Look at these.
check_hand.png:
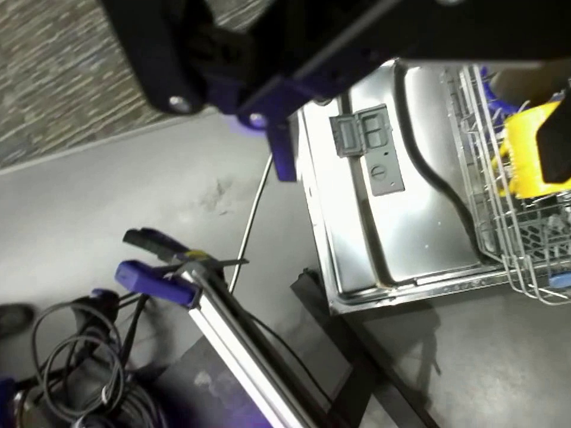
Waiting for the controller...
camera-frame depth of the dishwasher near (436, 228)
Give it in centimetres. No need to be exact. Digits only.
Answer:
43
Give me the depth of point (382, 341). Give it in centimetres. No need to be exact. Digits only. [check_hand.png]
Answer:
46
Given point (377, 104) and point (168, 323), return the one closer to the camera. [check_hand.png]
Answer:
point (377, 104)
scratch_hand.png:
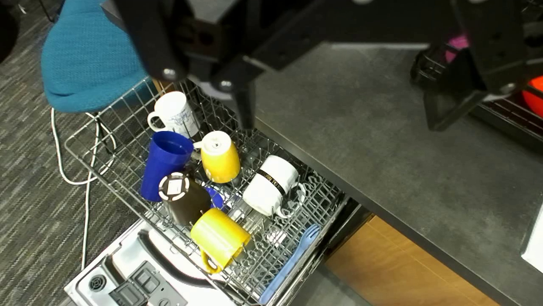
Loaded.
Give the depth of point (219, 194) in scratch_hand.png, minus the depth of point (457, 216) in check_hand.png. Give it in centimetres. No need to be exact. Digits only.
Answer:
14
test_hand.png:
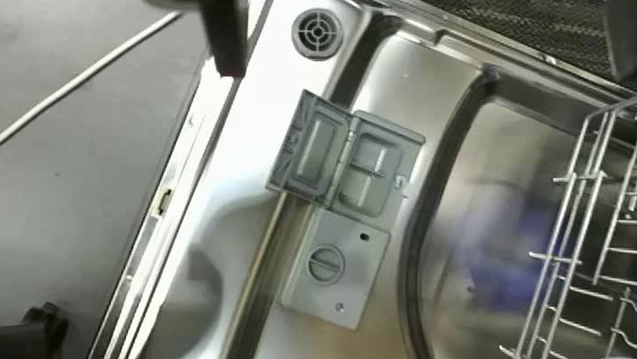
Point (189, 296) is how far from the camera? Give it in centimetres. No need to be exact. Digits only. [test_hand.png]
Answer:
42
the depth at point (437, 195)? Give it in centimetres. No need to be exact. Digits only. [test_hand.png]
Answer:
44
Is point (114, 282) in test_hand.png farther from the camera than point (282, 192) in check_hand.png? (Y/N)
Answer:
N
